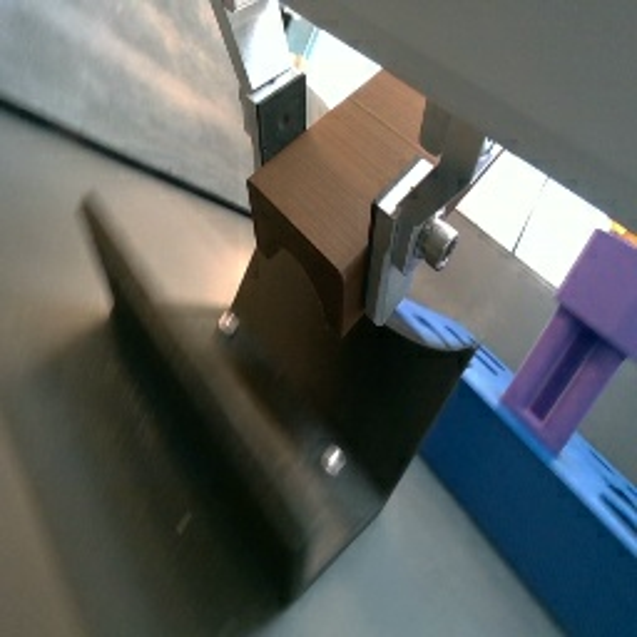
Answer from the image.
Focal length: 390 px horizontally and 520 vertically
Judging by eye, the bar near x=329, y=230 is 5 inches from the camera.
Judging by eye, the fixture near x=237, y=424 is 4 inches from the camera.
Judging by eye, point x=78, y=362 is 5 inches from the camera.
Judging by eye, point x=548, y=339 is 10 inches from the camera.
Judging by eye, point x=399, y=255 is 4 inches from the camera.
Judging by eye, point x=608, y=237 is 9 inches from the camera.
